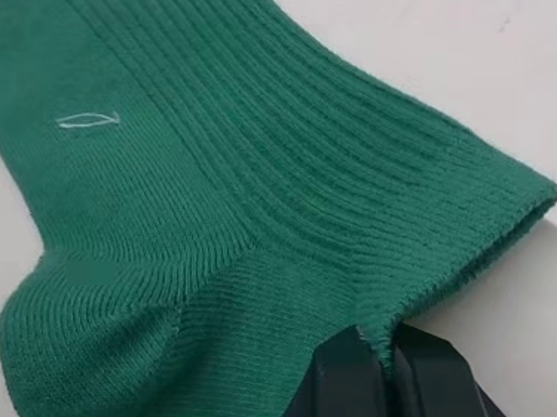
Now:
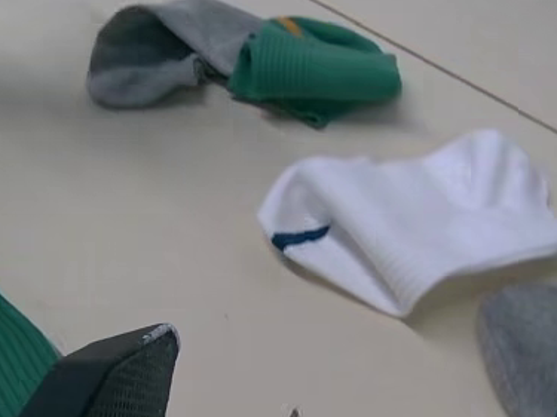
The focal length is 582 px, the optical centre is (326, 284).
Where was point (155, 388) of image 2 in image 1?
on the gripper
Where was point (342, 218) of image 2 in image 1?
out of view
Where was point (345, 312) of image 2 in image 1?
out of view
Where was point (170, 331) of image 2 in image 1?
on the gripper
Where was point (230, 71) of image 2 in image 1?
out of view
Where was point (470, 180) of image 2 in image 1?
out of view
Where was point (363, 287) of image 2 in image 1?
out of view
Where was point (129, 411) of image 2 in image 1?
on the gripper
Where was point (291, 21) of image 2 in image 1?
out of view
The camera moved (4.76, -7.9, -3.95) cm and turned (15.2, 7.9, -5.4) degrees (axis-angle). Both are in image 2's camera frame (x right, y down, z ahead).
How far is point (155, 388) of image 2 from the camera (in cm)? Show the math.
Same point in image 1: it moves with the camera, so can't triangulate
Depth ≈ 9.3 cm
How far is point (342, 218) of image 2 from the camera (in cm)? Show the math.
Same point in image 1: out of view, so can't triangulate
Depth ≈ 26.2 cm
